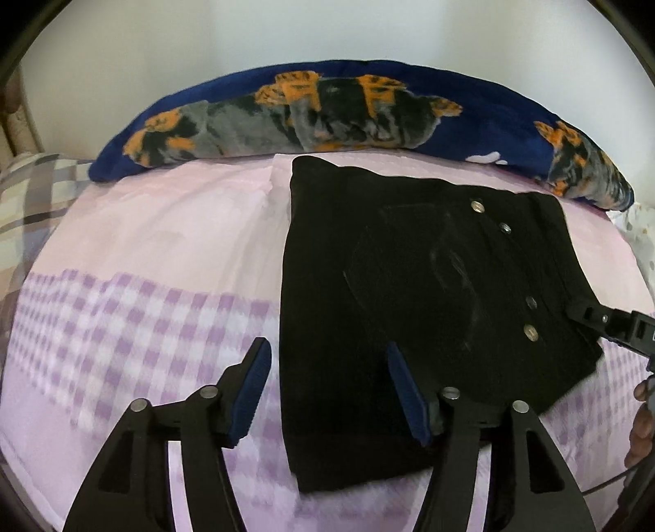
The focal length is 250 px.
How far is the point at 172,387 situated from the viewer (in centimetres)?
12.5

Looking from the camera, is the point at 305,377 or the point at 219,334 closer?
the point at 305,377

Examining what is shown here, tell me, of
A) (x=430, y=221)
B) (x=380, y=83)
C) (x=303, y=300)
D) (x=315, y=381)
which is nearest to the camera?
(x=315, y=381)

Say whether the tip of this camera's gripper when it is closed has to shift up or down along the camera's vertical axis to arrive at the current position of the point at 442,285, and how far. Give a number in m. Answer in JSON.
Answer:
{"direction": "up", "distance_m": 0.029}

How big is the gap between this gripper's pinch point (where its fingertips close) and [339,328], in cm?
1.0

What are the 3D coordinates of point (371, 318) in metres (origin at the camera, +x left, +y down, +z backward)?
(-0.025, 0.023, -0.138)

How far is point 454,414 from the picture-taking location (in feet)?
0.20

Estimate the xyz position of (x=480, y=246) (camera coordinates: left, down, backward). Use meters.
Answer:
(-0.115, -0.023, -0.162)

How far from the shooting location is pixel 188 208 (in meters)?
0.22

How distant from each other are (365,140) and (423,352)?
24.8 centimetres

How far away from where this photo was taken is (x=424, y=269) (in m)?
0.15

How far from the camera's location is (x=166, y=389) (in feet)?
0.41

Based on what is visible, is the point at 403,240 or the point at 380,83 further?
the point at 380,83

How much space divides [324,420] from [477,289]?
4.89 inches

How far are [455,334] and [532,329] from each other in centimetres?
6.8

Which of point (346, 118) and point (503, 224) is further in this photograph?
point (346, 118)

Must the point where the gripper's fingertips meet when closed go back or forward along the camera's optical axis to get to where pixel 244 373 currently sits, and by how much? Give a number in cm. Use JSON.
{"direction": "back", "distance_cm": 4.5}

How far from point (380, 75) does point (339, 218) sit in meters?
0.21

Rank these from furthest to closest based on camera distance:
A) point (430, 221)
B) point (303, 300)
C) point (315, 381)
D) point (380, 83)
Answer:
point (380, 83) > point (430, 221) > point (303, 300) > point (315, 381)

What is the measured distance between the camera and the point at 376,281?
14.9cm

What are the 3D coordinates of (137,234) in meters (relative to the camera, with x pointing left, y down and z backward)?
(0.189, -0.042, -0.195)

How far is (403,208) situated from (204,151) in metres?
0.24

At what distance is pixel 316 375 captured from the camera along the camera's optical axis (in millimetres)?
123

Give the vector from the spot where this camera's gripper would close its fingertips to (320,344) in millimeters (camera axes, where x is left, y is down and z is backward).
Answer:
(3, 2, -1)

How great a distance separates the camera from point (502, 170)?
0.30m

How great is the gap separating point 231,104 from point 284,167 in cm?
10.8

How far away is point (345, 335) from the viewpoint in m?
0.13
